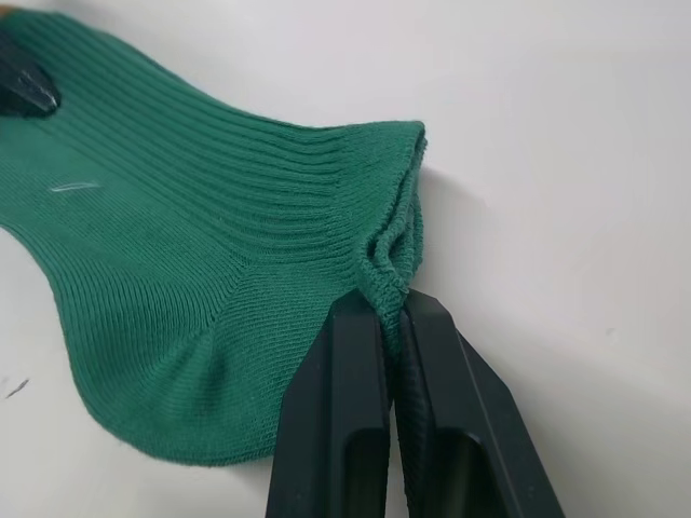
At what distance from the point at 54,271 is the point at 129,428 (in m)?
0.06

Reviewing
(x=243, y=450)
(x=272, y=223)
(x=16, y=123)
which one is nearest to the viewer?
(x=243, y=450)

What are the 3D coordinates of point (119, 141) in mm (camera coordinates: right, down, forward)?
(-82, -42, 152)

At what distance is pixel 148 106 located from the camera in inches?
5.96

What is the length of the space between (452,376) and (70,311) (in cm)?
9.9

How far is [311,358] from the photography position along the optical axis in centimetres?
6.8

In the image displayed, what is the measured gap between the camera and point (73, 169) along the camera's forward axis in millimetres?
154

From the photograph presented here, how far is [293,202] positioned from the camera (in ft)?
0.39

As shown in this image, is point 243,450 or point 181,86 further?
point 181,86

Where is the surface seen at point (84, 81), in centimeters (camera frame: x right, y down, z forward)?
(-10.2, -6.9, 16.4)

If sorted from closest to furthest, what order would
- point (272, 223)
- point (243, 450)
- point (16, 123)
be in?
point (243, 450) → point (272, 223) → point (16, 123)

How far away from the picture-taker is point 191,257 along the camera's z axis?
12.4 cm

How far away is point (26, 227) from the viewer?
0.14 meters

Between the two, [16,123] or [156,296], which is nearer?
[156,296]

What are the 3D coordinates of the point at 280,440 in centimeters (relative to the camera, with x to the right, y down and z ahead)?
(-0.9, 2.6, 6.0)

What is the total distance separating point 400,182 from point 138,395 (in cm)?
8.0

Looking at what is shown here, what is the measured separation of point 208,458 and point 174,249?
0.06m

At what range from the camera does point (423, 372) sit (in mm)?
64

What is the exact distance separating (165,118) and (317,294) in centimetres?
9.0

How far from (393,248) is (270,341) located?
3.7cm

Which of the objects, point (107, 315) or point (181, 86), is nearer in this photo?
point (107, 315)

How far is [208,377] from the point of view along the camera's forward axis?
98 millimetres

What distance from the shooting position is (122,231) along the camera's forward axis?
0.13 meters
